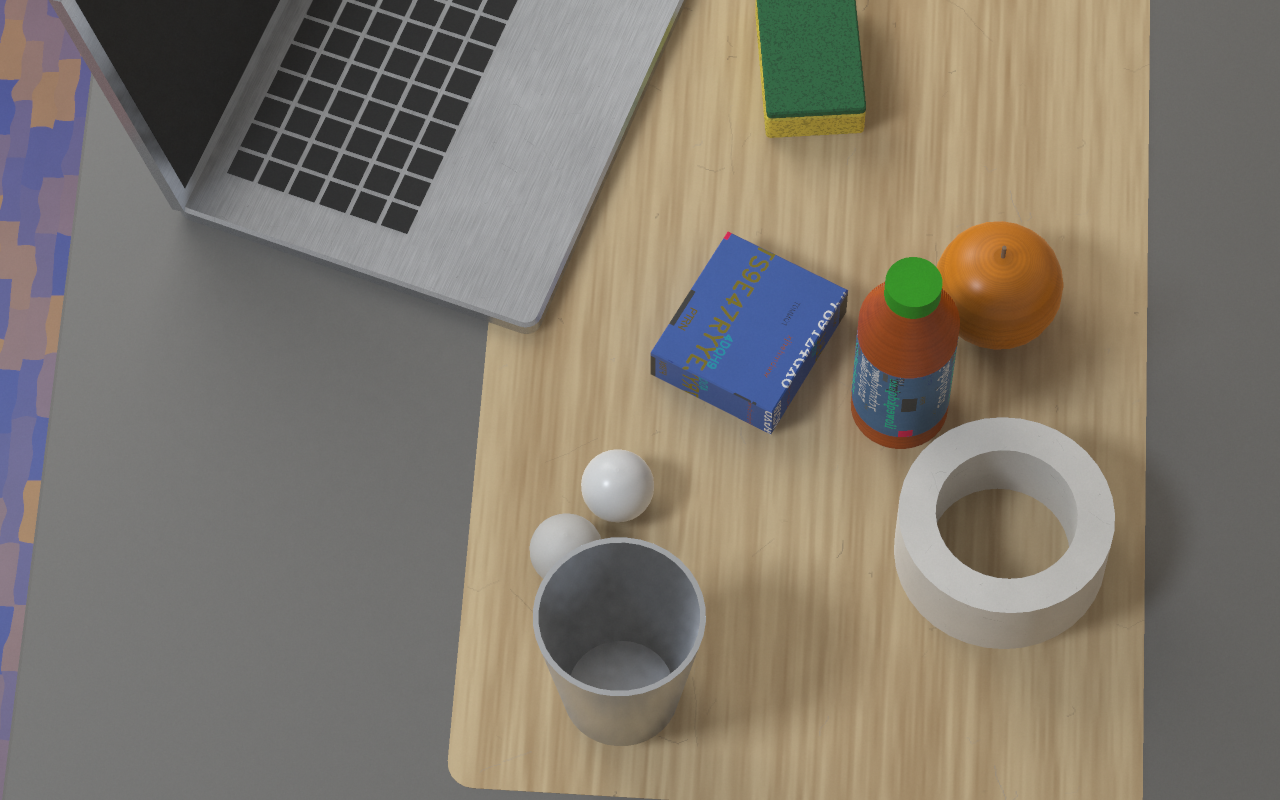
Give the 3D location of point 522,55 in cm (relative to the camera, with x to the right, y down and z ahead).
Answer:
(-6.8, -19.9, 231.6)

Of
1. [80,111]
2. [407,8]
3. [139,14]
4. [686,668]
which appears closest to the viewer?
[686,668]

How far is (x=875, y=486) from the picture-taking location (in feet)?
7.230

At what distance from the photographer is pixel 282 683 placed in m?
2.153

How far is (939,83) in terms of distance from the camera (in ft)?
7.613

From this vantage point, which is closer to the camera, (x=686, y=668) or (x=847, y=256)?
(x=686, y=668)

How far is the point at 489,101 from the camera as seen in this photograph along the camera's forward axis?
2302 mm

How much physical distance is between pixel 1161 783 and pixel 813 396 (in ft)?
0.959

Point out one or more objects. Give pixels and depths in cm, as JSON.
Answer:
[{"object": "cup", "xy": [619, 636], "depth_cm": 215.4}, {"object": "box", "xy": [749, 332], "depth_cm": 221.6}]

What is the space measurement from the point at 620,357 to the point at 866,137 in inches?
7.89

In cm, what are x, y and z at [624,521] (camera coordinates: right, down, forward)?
(-0.8, 6.6, 218.0)

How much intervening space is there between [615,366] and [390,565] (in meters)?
0.172

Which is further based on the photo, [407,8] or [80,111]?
[80,111]

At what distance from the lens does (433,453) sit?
7.265 ft

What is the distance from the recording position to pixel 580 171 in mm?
2281

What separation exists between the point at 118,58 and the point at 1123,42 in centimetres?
58.7

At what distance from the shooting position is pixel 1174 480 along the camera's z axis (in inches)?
86.81

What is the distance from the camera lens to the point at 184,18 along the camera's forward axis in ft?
7.309
